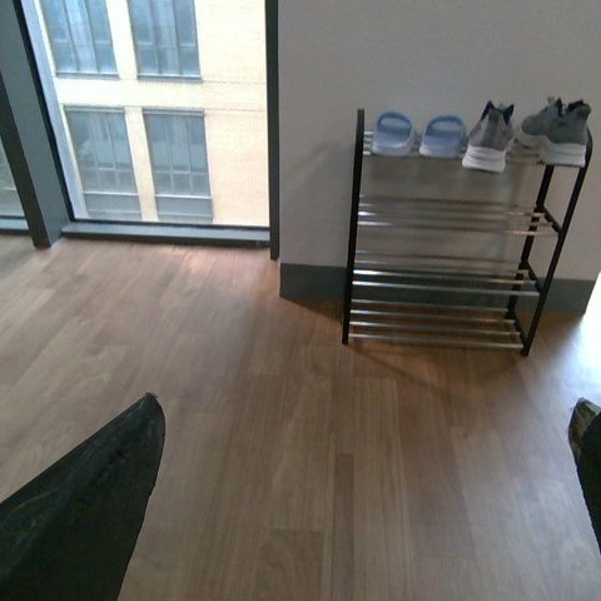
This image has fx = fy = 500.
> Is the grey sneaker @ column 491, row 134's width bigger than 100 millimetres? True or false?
False
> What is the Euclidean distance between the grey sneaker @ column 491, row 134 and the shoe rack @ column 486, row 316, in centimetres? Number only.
51.6
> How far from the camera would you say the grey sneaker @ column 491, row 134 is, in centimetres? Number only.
102.9
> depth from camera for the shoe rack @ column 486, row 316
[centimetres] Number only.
136.1
